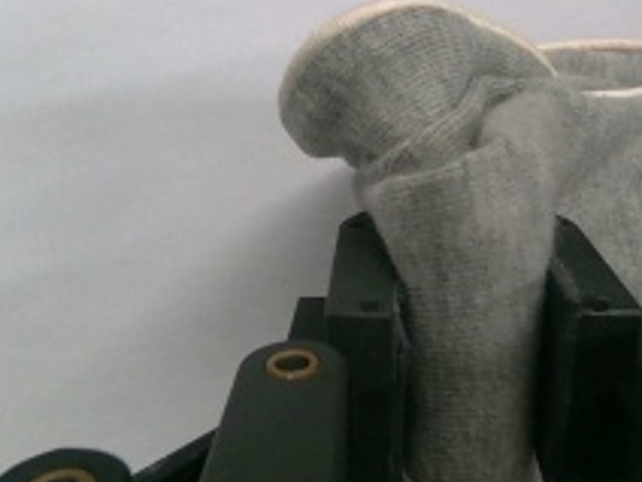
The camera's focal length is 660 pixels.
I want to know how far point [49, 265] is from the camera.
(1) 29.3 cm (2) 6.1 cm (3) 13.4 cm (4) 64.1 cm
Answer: (3)
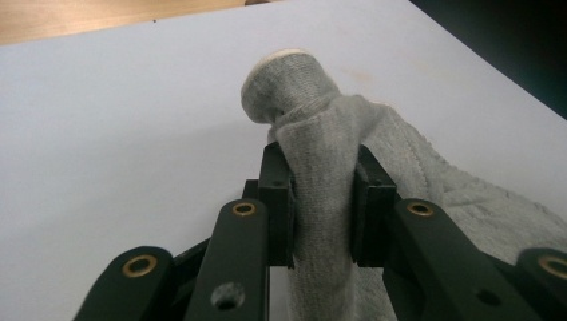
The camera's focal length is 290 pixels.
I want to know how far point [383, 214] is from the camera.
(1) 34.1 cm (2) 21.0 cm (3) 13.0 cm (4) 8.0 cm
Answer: (4)
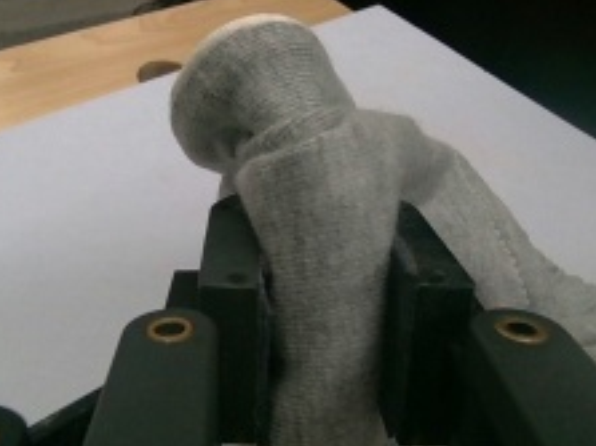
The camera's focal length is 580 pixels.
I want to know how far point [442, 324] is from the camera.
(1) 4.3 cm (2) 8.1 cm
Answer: (2)
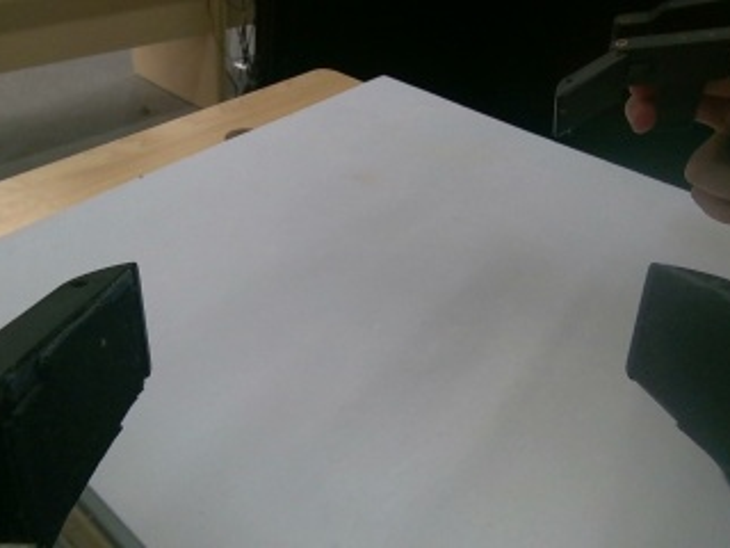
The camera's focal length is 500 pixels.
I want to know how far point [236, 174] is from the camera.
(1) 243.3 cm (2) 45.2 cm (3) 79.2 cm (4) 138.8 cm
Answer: (2)
